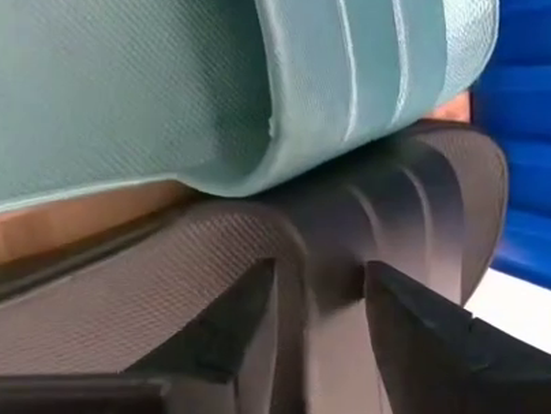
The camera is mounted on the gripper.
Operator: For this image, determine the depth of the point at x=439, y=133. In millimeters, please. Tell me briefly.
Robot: Depth: 150 millimetres.
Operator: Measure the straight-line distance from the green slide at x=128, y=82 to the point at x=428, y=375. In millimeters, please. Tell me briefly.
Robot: About 89 millimetres, straight-line.
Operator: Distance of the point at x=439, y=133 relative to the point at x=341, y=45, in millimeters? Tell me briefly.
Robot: 69 millimetres or so.
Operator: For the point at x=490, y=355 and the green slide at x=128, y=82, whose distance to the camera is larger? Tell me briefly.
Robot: The green slide at x=128, y=82, I'd say.
